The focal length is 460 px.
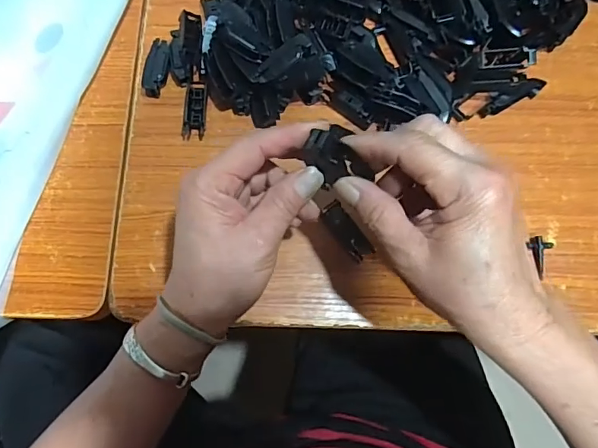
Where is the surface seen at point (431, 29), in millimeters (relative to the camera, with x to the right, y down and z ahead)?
(111, -165, 390)

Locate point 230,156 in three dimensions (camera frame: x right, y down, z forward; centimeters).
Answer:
(-4.0, -4.0, 26.2)

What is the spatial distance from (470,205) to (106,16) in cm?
33.4

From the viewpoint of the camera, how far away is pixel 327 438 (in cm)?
37.9

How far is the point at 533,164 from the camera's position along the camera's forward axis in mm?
383

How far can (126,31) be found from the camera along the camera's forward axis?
39.3 centimetres

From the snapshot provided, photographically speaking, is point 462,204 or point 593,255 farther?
point 593,255

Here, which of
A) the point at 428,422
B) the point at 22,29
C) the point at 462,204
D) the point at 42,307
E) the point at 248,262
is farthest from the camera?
the point at 428,422

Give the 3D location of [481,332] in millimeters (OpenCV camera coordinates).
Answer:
(93, 55, 252)

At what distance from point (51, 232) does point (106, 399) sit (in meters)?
0.15

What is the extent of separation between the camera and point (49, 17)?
37.5 centimetres

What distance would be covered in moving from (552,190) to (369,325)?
0.593 ft

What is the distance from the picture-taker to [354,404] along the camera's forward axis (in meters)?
0.45

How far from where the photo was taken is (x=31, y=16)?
0.37 metres

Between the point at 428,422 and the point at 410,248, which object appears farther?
the point at 428,422

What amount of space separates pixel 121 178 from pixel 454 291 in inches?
10.29

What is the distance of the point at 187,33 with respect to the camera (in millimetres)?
366

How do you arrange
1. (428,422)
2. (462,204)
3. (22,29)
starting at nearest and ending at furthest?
(462,204)
(22,29)
(428,422)

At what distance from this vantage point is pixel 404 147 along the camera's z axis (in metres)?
0.25

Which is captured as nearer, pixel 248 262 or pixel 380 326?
pixel 248 262

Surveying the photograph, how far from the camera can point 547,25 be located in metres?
0.39

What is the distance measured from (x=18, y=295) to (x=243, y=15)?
0.928 ft

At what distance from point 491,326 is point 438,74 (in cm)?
22.0
